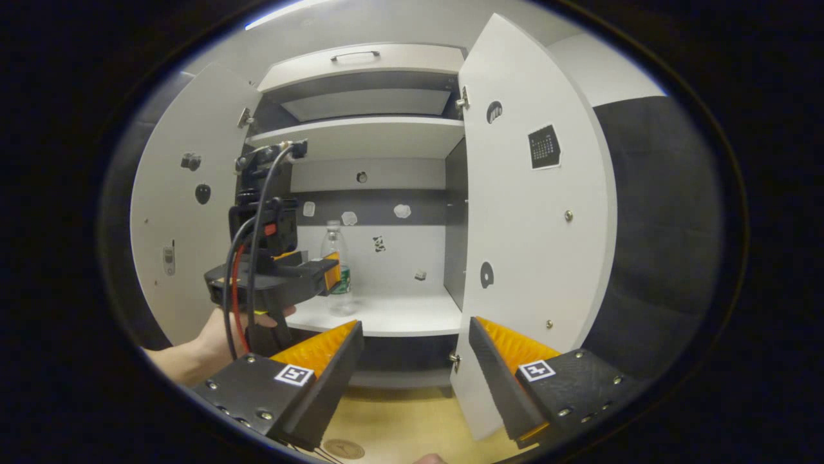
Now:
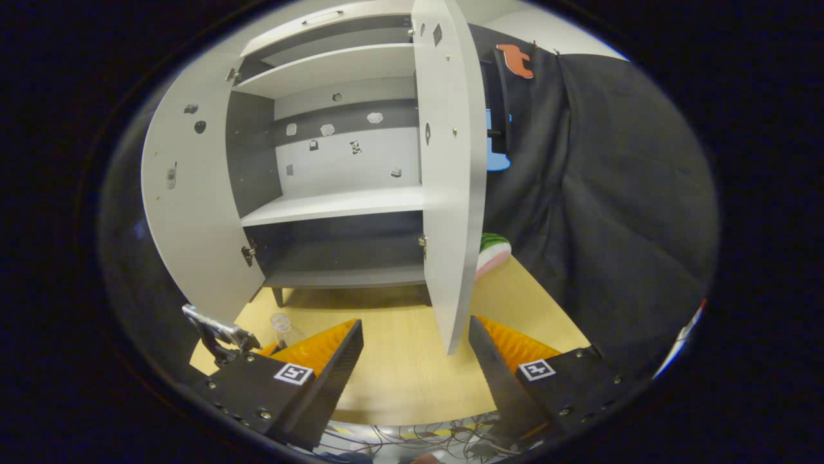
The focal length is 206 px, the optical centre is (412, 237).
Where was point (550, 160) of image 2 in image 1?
hidden
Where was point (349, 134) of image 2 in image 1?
[373, 227]
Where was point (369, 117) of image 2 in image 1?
[396, 210]
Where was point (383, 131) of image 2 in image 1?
[410, 228]
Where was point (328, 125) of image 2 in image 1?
[350, 213]
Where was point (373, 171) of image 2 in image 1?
[396, 271]
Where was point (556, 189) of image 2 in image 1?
hidden
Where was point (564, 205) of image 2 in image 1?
hidden
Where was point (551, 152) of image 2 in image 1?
hidden
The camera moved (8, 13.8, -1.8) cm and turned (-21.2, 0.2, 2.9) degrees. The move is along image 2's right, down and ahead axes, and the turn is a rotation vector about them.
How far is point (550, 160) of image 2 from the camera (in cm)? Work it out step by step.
Match in image 1: hidden, so can't triangulate
Depth ≈ 70.3 cm
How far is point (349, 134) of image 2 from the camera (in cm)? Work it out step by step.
Match in image 1: (373, 227)
Lens distortion: too large to triangulate
Depth ≈ 58.1 cm
